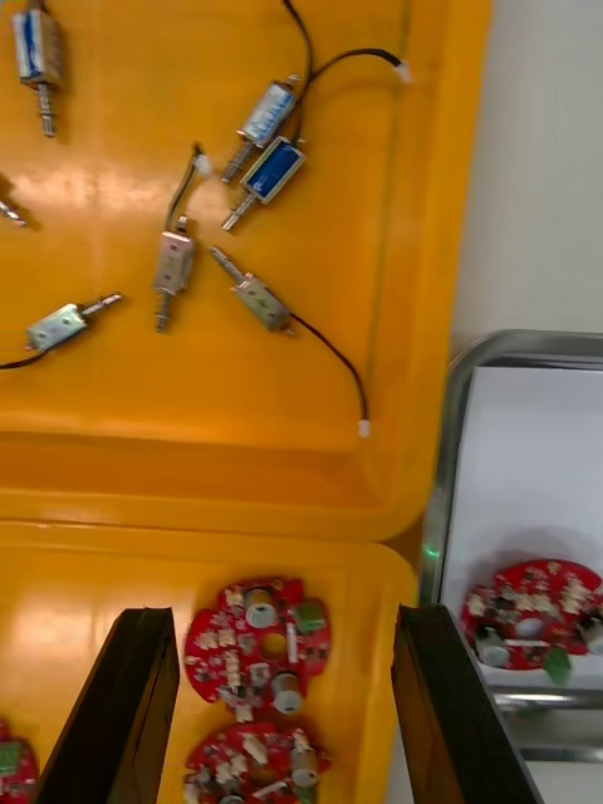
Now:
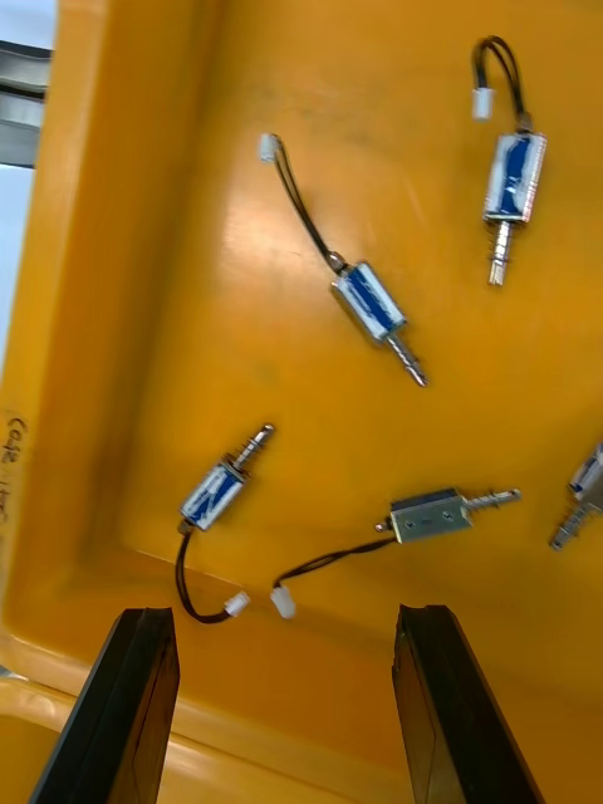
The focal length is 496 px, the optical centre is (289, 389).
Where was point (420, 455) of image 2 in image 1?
[48, 285]
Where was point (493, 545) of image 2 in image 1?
[122, 344]
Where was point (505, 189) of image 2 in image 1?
[29, 55]
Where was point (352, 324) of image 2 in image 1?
out of view
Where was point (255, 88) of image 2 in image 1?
out of view
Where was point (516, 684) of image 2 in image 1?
[168, 445]
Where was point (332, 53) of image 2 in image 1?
out of view
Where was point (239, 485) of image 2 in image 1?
out of view
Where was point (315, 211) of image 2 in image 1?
out of view
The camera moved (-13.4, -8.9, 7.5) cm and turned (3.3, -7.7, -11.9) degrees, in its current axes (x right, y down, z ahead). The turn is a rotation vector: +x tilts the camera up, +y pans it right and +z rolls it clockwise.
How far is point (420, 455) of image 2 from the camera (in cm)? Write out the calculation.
Match in image 1: (48, 285)
Lens distortion: small
Without the rotation = (48, 285) rotated by (-3.3, 7.7, 11.9) degrees = (149, 281)
Parallax in x = 149 − 420 = -271 px
Pixels from centre = 149 − 289 = -140 px
Depth = (focal length × move right − pixels from centre × move ahead) / parallax = (496 × (-13.4) − (-140) × 7.5) / (-271) = (-6646.4 − (-1050)) / (-271) = -5596.4 / (-271) = 20.7 cm
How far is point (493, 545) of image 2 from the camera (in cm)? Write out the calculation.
Match in image 1: (122, 344)
Lens distortion: small
Without the rotation = (122, 344) rotated by (-3.3, 7.7, 11.9) degrees = (203, 348)
Parallax in x = 203 − 493 = -290 px
Pixels from centre = 203 − 289 = -86 px
Depth = (focal length × move right − pixels from centre × move ahead) / parallax = (496 × (-13.4) − (-86) × 7.5) / (-290) = (-6646.4 − (-645)) / (-290) = -6001.4 / (-290) = 20.7 cm
